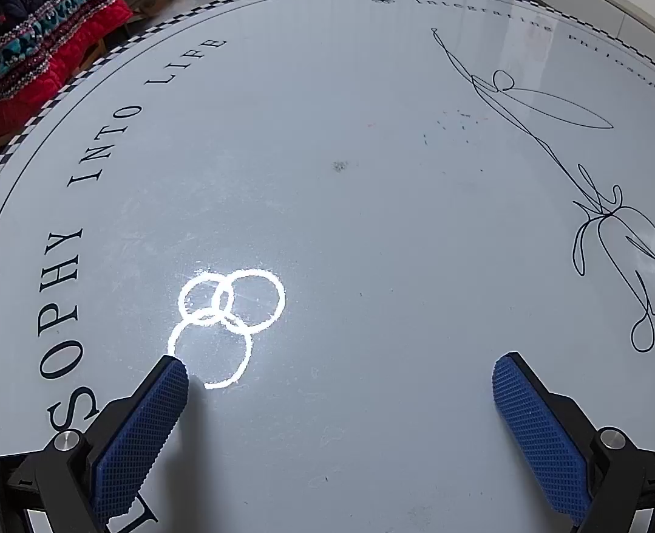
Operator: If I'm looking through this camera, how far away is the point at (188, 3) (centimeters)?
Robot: It's about 172.5 cm away.
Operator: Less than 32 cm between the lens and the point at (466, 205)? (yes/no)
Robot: Yes.
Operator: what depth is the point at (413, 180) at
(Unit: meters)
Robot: Approximately 0.167 m.
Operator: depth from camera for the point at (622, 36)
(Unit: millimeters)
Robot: Depth: 865 mm.
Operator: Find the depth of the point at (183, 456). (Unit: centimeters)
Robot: It's about 10.3 cm away.
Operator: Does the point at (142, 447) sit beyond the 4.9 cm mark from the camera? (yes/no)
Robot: Yes.
